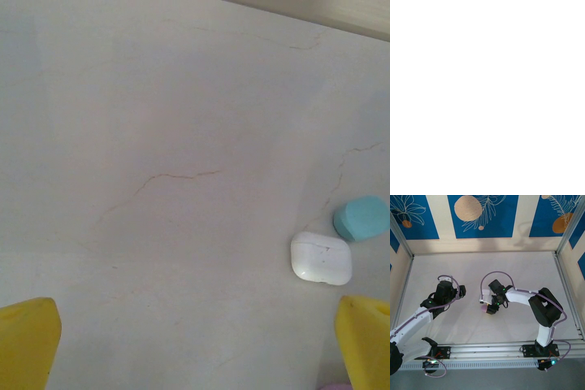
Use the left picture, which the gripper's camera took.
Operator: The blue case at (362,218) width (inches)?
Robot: 1.6 inches
